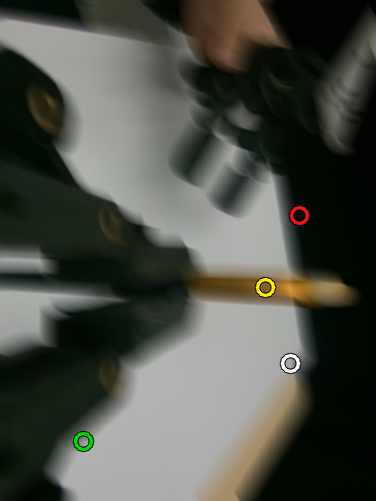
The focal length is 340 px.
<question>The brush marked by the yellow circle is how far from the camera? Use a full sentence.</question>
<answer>The camera sees the brush marked by the yellow circle at a depth of 8.2 centimetres.</answer>
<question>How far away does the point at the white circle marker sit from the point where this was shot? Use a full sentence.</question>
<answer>Looking through the camera, the point at the white circle marker is about 55.2 centimetres away.</answer>
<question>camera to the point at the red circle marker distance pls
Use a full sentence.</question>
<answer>The z-distance from the camera to the point at the red circle marker is 126.6 centimetres.</answer>
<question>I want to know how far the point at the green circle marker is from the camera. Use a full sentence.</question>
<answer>The camera is separated from the point at the green circle marker by 27.9 centimetres.</answer>
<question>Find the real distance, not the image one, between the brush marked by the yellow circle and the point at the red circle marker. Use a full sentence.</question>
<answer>The distance separating the brush marked by the yellow circle and the point at the red circle marker is roughly 125.7 centimetres.</answer>
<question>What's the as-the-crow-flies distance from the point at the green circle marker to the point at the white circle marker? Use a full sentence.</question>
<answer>The straight-line distance between the point at the green circle marker and the point at the white circle marker is 37.4 centimetres.</answer>
